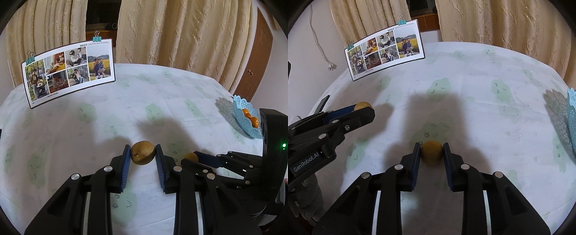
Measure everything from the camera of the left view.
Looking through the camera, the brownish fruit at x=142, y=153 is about 11cm away.
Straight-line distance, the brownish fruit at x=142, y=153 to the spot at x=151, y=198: 8cm.
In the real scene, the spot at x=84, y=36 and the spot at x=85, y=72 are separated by 38cm, point to point.
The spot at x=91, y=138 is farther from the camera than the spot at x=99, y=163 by 3cm.
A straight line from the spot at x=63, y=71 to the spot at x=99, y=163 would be 26cm long.
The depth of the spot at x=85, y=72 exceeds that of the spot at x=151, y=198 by 14cm.
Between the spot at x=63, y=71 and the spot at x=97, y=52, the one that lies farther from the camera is the spot at x=97, y=52.
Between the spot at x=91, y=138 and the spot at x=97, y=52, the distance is 25cm.
